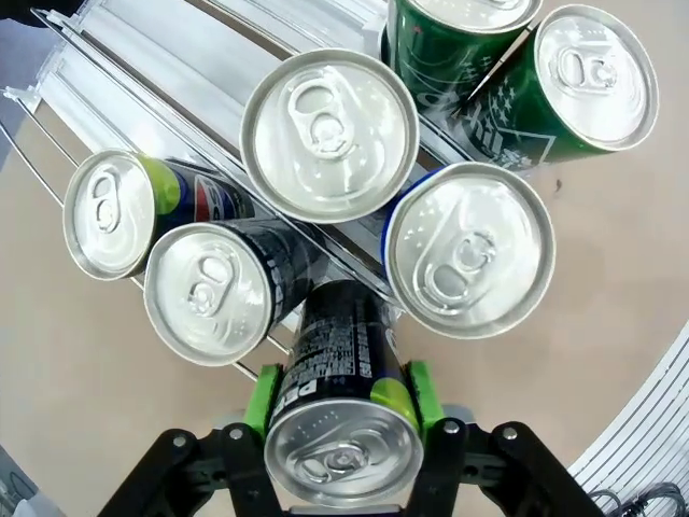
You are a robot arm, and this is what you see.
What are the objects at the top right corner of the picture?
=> They are green drink cans with silver tops.
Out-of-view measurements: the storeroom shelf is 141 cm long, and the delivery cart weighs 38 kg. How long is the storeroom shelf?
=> The storeroom shelf is 141 cm long.
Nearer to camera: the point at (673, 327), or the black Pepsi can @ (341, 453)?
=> black Pepsi can @ (341, 453)
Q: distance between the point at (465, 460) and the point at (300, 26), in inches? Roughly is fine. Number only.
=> 10
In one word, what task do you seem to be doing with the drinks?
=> Grasping
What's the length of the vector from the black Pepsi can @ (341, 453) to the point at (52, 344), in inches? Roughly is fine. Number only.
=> 13
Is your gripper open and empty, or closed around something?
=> My gripper is closed around something.
